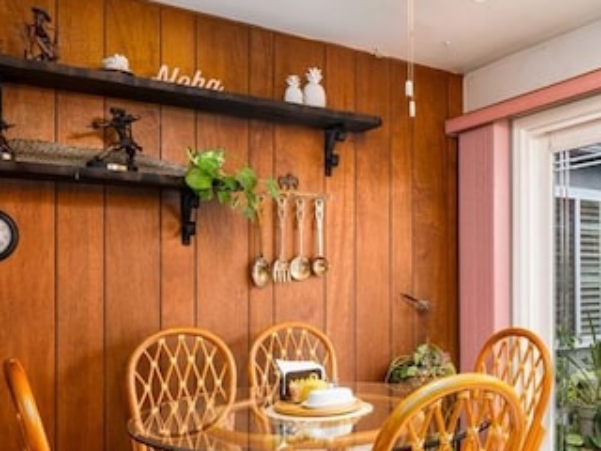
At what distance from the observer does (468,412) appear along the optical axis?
52.6 inches

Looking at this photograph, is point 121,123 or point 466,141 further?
point 466,141

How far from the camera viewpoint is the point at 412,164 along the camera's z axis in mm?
3460

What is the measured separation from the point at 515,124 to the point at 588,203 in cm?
61

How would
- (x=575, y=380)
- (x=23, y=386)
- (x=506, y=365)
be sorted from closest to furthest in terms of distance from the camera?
(x=23, y=386) → (x=506, y=365) → (x=575, y=380)

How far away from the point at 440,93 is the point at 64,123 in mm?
1965

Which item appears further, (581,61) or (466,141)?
(466,141)

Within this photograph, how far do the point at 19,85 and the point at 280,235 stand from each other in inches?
47.3

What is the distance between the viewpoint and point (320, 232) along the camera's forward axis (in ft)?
10.4

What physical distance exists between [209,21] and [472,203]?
161 centimetres

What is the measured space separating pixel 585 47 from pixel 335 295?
172cm

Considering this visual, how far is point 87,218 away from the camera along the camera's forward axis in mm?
2773

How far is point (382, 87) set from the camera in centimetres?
342

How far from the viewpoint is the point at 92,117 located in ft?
9.28

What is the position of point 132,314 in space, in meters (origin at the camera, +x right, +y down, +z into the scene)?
(-0.70, 0.40, 2.80)

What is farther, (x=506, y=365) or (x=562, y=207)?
(x=562, y=207)

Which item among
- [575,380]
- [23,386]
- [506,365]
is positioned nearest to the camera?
[23,386]

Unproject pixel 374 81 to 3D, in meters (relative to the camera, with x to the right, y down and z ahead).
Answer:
(0.42, -0.77, 3.41)

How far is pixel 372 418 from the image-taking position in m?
1.92

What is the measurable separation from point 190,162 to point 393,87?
1.26 m

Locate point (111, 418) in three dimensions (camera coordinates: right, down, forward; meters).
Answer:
(-0.78, 0.83, 2.73)

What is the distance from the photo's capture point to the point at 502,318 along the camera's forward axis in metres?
3.19

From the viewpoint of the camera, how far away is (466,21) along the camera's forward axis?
9.50 feet
